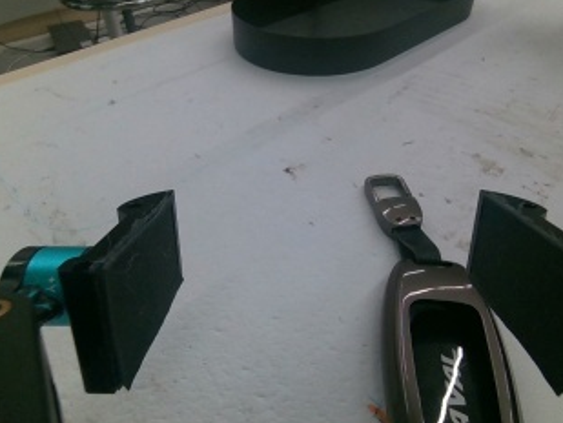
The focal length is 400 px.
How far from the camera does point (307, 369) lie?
145 millimetres

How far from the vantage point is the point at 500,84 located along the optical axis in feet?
0.999

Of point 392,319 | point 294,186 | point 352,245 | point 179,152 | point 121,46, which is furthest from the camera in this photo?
point 121,46

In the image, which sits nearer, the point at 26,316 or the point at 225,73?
the point at 26,316

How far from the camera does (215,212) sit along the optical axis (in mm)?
206

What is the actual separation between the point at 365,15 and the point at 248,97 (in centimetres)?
21.5

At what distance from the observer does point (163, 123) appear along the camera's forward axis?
0.270 m

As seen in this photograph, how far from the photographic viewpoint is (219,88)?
1.002 ft

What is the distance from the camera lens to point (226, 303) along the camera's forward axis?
166 millimetres

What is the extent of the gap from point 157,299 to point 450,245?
0.477 feet

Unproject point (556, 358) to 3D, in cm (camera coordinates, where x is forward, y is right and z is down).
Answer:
(7.3, 5.2, 2.8)

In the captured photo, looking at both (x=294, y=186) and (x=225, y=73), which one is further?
(x=225, y=73)

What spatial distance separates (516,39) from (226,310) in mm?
395

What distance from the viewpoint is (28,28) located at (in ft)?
6.276

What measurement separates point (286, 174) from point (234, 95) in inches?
4.07

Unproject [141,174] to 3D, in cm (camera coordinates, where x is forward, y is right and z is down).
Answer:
(23.0, -8.1, -2.2)

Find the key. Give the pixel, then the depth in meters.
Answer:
(440, 330), 0.144 meters

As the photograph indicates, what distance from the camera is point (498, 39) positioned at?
38.2 cm
